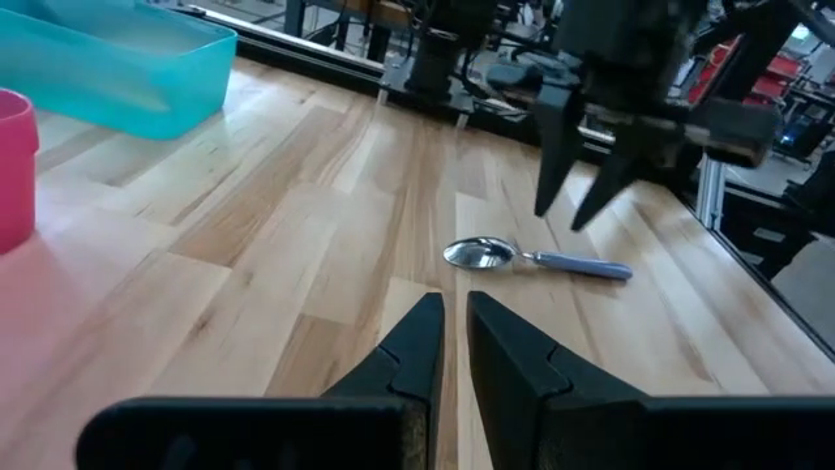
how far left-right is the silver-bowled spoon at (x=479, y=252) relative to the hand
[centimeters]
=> 3.3 cm right
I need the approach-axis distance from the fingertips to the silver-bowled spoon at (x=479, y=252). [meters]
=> 0.198 m
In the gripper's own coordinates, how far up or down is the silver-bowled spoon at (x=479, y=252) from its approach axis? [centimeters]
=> 6.2 cm down
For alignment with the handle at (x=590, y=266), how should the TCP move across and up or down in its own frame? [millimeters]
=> 125 mm right; 81 mm down
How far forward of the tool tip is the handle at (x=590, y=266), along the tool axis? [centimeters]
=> 21.4 cm
